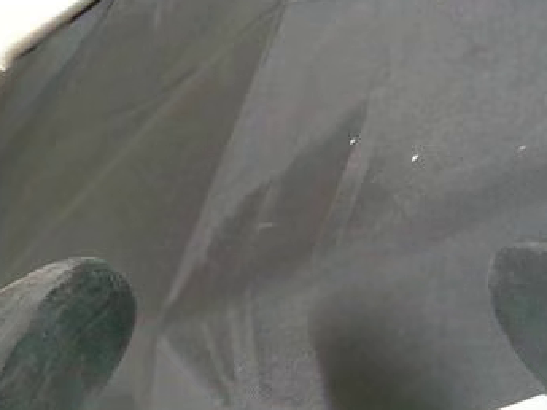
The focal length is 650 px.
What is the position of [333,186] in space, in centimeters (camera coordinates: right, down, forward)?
(1.9, -0.6, 20.5)

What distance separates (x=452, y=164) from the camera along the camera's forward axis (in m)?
0.180

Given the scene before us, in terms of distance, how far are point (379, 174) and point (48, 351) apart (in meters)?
0.135

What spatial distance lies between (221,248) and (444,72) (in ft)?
0.299

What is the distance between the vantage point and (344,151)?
209 millimetres

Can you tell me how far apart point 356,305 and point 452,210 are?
0.120 feet

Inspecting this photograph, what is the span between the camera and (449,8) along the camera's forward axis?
21.1 cm

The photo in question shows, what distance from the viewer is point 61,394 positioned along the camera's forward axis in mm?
77

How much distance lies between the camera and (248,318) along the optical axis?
196 mm

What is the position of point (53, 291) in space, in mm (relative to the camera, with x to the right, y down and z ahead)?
(-28, 11, 81)

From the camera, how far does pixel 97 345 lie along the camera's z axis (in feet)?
0.295

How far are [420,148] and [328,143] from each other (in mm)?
36

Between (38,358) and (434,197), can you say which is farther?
(434,197)

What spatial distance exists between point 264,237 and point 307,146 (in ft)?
0.117

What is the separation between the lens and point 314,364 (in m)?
0.178

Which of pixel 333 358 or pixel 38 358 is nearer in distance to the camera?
pixel 38 358

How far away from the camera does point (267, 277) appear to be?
20.0 cm

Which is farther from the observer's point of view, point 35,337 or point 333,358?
point 333,358

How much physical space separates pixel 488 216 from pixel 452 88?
4.6 cm

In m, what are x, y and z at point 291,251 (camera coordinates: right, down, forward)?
(0.006, 0.015, 0.201)

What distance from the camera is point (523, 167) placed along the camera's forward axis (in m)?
0.167
